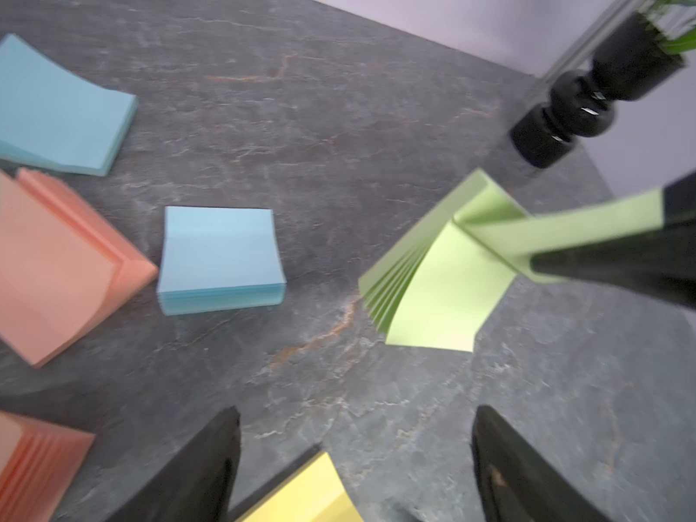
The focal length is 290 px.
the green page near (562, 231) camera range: 0.101 m.
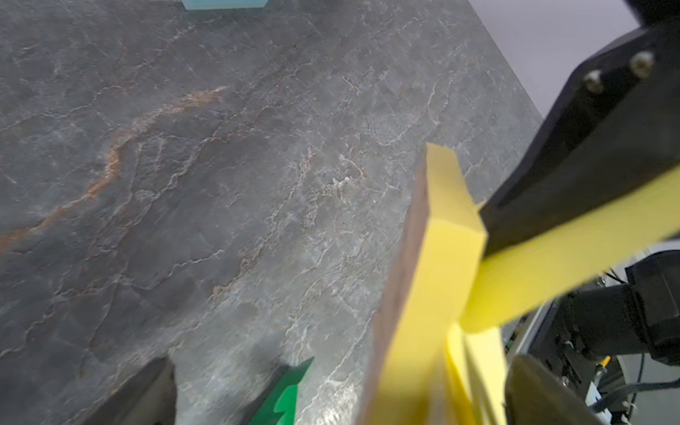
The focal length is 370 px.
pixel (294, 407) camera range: 0.223 m.
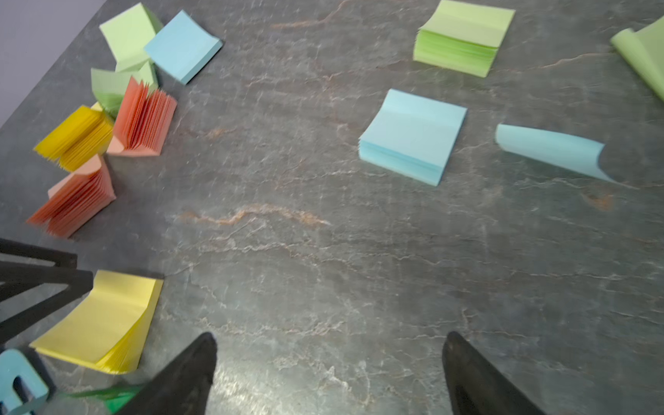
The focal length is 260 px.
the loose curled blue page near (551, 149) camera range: 0.224 m.
